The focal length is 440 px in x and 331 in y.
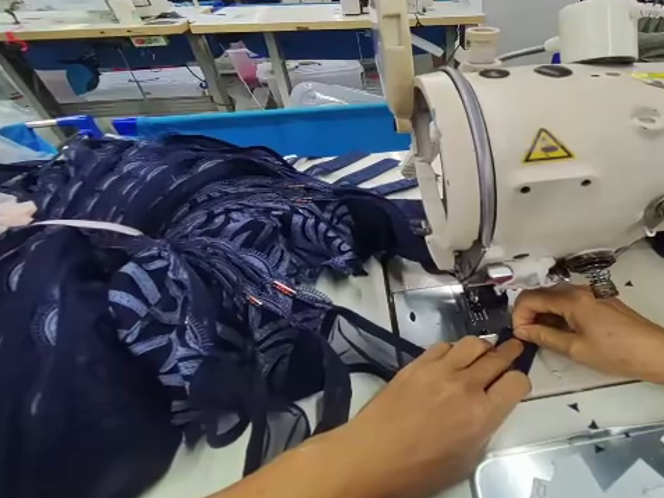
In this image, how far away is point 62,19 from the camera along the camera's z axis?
1.903 meters

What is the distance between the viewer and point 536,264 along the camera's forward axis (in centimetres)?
22.2

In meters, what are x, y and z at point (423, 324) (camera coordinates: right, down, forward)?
(0.073, 0.077, 0.353)

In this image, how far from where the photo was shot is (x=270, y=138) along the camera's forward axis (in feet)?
2.599

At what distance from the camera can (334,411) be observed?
280mm

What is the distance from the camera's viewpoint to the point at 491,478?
26.3cm

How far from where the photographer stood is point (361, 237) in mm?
427

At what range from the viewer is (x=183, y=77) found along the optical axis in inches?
93.21

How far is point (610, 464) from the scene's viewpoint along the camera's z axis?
0.819 ft

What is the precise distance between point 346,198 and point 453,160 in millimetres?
235

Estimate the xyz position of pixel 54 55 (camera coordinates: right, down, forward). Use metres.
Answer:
(-1.061, -1.013, 1.880)

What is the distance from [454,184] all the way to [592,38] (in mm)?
141

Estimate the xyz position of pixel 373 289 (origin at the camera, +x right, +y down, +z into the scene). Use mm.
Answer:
(38, 45, 392)

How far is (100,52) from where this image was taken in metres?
1.855

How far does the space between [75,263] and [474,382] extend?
0.283m
